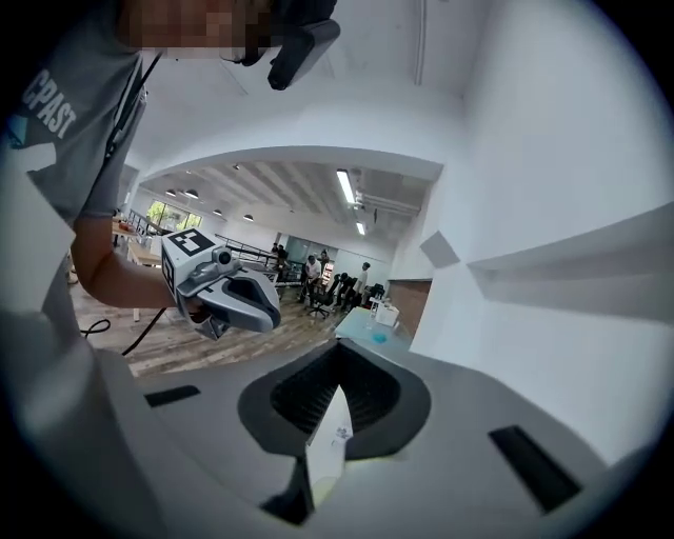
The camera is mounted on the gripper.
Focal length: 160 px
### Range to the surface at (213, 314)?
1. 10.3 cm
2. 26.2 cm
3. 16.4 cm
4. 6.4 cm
3.

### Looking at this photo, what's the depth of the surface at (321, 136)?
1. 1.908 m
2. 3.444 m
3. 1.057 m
3.

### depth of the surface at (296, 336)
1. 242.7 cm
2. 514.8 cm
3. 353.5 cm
1.

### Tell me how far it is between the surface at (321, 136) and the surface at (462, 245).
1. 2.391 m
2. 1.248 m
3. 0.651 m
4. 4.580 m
2.

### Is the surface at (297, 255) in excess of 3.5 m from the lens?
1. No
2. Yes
2.

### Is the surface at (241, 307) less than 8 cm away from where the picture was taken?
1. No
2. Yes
1.

